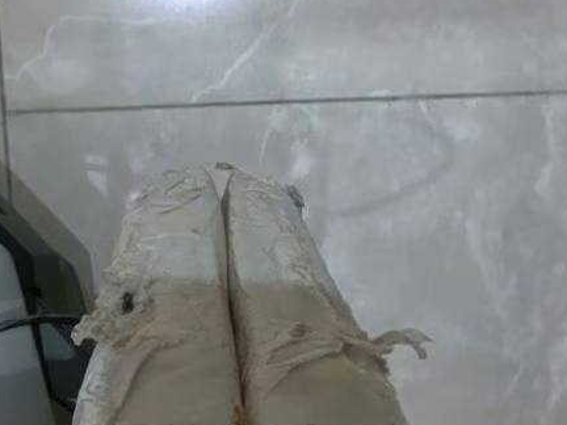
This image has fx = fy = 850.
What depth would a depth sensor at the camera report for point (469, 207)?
28.5 in
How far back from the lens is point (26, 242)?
20.3 in
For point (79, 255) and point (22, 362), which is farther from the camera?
Point (79, 255)
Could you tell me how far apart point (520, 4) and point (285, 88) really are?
7.5 in
